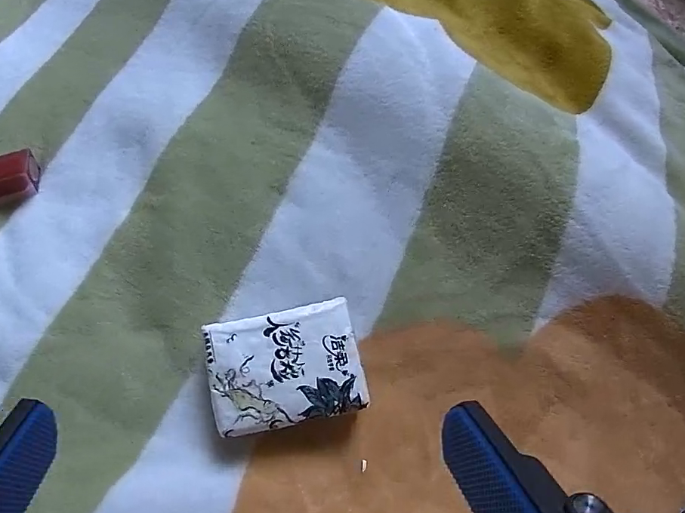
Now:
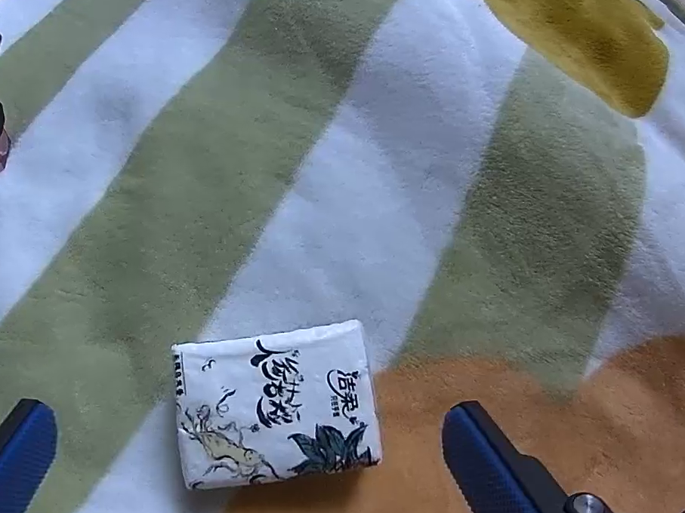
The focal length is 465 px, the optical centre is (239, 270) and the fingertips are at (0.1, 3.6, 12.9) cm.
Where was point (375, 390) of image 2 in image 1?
[360, 350]
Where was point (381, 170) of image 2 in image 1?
[356, 178]
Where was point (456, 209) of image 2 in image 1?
[417, 206]
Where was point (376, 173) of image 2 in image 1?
[352, 180]
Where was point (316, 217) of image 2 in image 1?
[306, 220]
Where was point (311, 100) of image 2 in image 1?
[296, 123]
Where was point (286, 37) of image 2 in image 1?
[271, 69]
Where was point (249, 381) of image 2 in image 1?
[264, 348]
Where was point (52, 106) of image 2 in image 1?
[75, 136]
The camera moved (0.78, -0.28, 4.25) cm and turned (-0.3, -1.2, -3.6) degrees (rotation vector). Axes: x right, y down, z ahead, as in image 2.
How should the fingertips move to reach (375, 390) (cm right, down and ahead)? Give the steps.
Match in image 1: (360, 350)
Lens distortion: small
With the camera's turn undone = (360, 350) rotated by (0.3, 1.2, 3.6) degrees = (365, 356)
Disparity in y = 356 − 390 = -34 px
Pixels from centre = 356 − 270 = 86 px
Depth = (focal length × move down − pixels from centre × move ahead) / disparity = (465 × (-0.28) − 86 × 4.25) / (-34) = (-130.2 − 365.5) / (-34) = -495.7 / (-34) = 14.6 cm
Right of the camera ≈ 4.5 cm
Down from the camera ≈ 4.0 cm
Offset = (right, down, depth) − fingertips = (4.5, 4.0, 14.6) − (0.1, 3.6, 12.9) = (4.4, 0.4, 1.7) cm
Would the fingertips close on that exact spot? no
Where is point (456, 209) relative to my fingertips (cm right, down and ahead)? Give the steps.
Match in image 1: (417, 206)
Lens distortion: too large to triangulate
Estimated depth ≈ 15.1 cm
Right of the camera ≈ 7.7 cm
Down from the camera ≈ -2.2 cm
Offset = (right, down, depth) − fingertips = (7.7, -2.2, 15.1) − (0.1, 3.6, 12.9) = (7.6, -5.8, 2.2) cm
Would the fingertips close on that exact spot? no
